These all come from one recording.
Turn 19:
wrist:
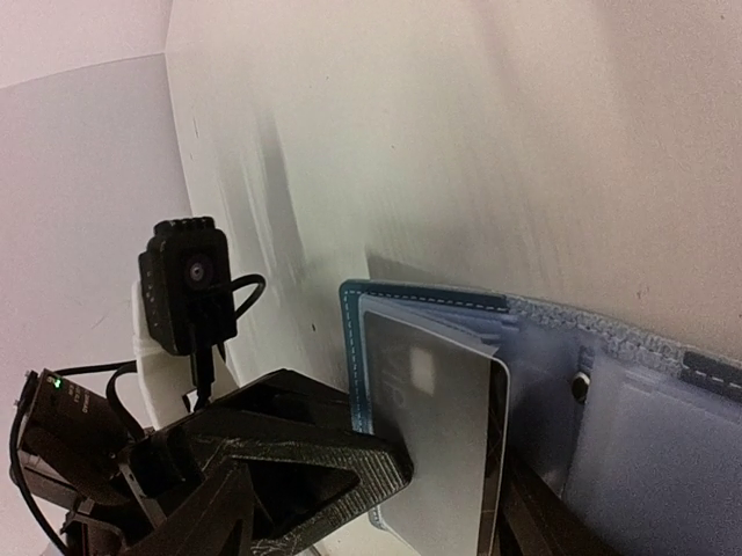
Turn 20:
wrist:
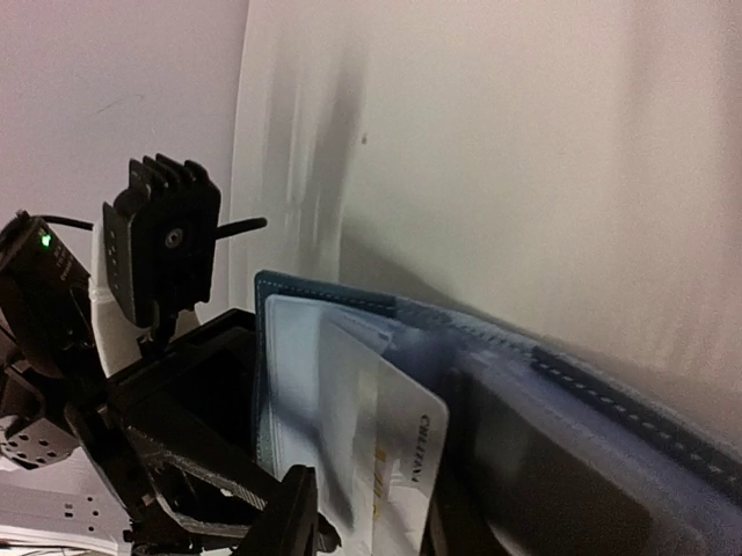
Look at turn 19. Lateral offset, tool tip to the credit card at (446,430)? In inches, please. 0.9 inches right
